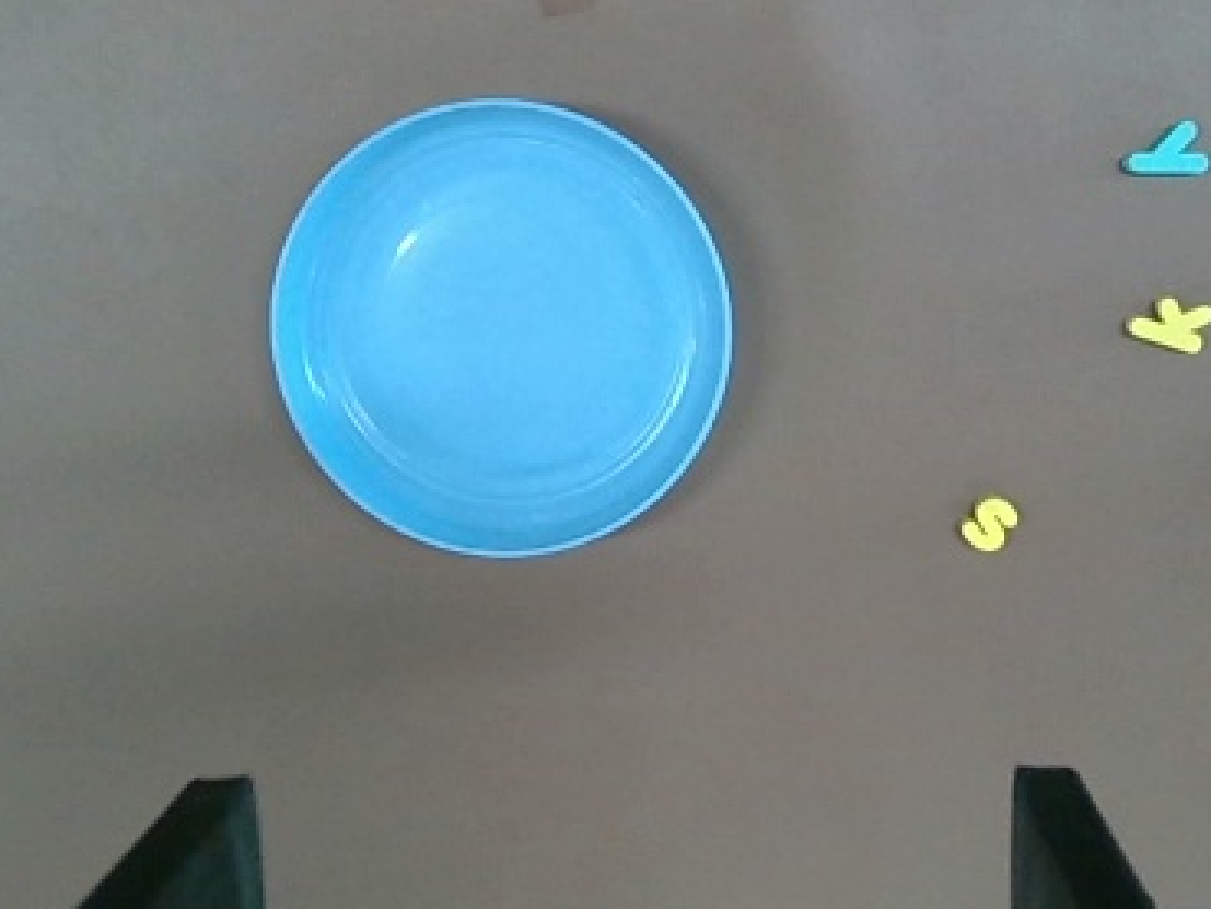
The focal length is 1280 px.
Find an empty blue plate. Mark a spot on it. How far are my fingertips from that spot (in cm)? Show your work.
Where the fingertips would meet: at (642, 797), depth ≈ 16.4 cm
Empty blue plate: at (503, 329), depth ≈ 56.2 cm
Forward = object depth − fingertip depth = 56.2 − 16.4 = 39.8 cm
Right of the fingertips ≈ -8.6 cm
Down from the fingertips ≈ -5.6 cm
Total distance = √(forward² + right² + down²) = √(39.8² + (-8.6)² + (-5.6)²) = 41.1 cm
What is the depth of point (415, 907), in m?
0.604
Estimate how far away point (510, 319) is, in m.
0.562
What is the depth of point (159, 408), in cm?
57.3
